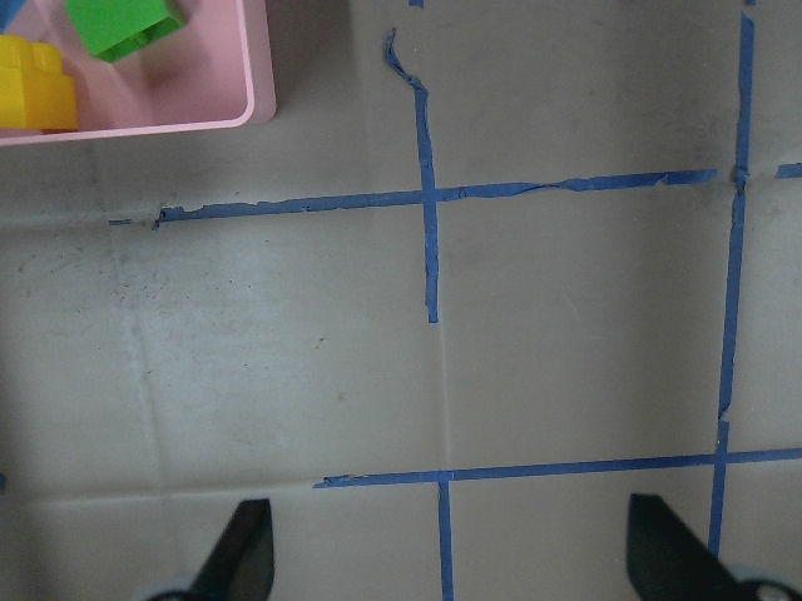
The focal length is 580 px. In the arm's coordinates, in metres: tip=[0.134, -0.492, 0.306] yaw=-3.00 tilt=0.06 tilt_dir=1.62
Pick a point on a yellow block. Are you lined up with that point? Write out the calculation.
Yellow block: pixel (38, 94)
Going straight down, the gripper lands at: (421, 306)
Error right in the image: about -0.255 m
Error up in the image: about 0.161 m
Image right, in the arm's axes = (cos(yaw), sin(yaw)) = (cos(-3.00), sin(-3.00)) = (-0.990, -0.141)
Image up, in the arm's axes = (-sin(yaw), cos(yaw)) = (0.141, -0.990)
Move = error right * image right + error up * image up = -0.255 * (-0.990, -0.141) + 0.161 * (0.141, -0.990) = (0.275, -0.123) m
Target = tip + move = (0.134, -0.492) + (0.275, -0.123) = (0.409, -0.615) m
Distance to move = sqrt(0.275^2 + (-0.123)^2) = 0.301 m
Lined up (within 0.02 m)? 0.301 >= 0.02, so no
